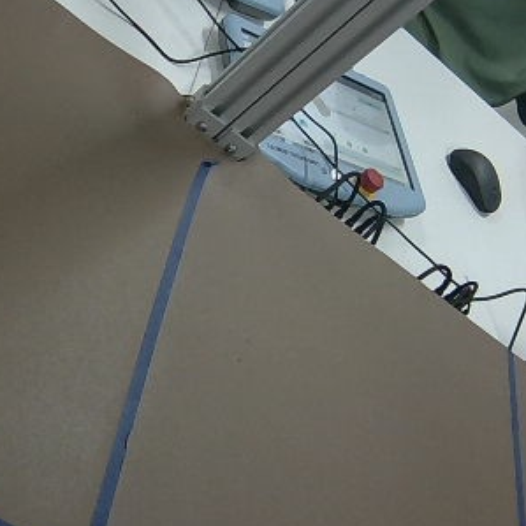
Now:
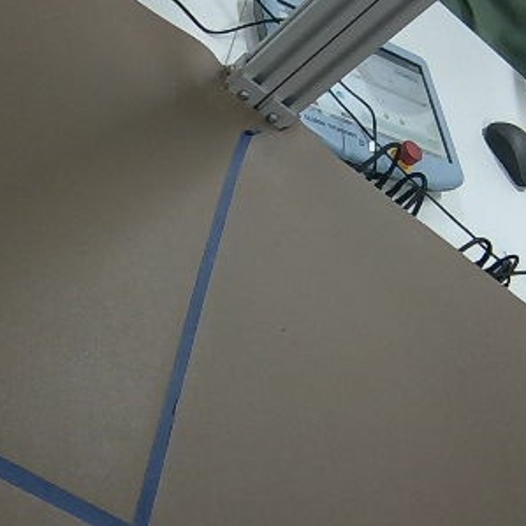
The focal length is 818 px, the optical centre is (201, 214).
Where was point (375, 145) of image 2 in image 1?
[337, 172]
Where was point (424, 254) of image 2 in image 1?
[382, 282]
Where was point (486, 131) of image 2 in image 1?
[449, 157]
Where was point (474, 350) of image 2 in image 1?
[431, 378]
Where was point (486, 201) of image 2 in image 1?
[447, 227]
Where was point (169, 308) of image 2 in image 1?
[123, 340]
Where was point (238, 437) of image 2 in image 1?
[190, 468]
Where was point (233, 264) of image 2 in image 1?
[189, 295]
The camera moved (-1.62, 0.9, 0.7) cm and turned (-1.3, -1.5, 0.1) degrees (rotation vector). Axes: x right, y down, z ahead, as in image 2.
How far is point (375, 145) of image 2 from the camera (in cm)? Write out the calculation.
In image 1: (337, 172)
Lens distortion: small
With the camera's turn undone = (337, 172) rotated by (1.3, 1.5, -0.1) degrees = (359, 153)
Disparity in x = 359 − 375 = -16 px
Pixels from centre = 359 − 201 = 158 px
Depth = (focal length × move right − pixels from centre × move ahead) ÷ disparity = (818 × (-1.62) − 158 × 0.7) ÷ (-16) = (-1325.16 − 110.6) ÷ (-16) = -1435.76 ÷ (-16) = 89.7 cm
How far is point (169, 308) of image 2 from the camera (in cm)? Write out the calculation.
In image 1: (123, 340)
Lens distortion: small
With the camera's turn undone = (123, 340) rotated by (1.3, 1.5, -0.1) degrees = (145, 321)
Disparity in x = 145 − 169 = -24 px
Pixels from centre = 145 − 201 = -56 px
Depth = (focal length × move right − pixels from centre × move ahead) ÷ disparity = (818 × (-1.62) − (-56) × 0.7) ÷ (-24) = (-1325.16 − (-39.2)) ÷ (-24) = -1285.96 ÷ (-24) = 53.6 cm
